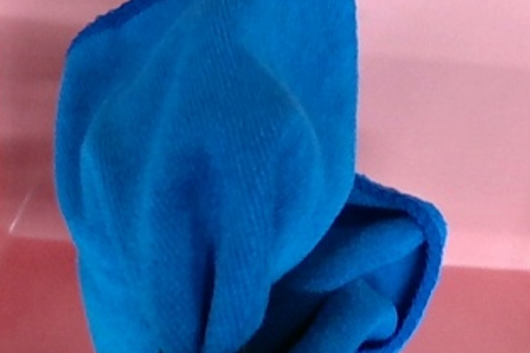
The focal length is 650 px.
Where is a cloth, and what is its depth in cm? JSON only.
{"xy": [226, 224], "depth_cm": 13.0}
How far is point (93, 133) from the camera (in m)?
0.145
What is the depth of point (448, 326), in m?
0.313
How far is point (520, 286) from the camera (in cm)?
34.8
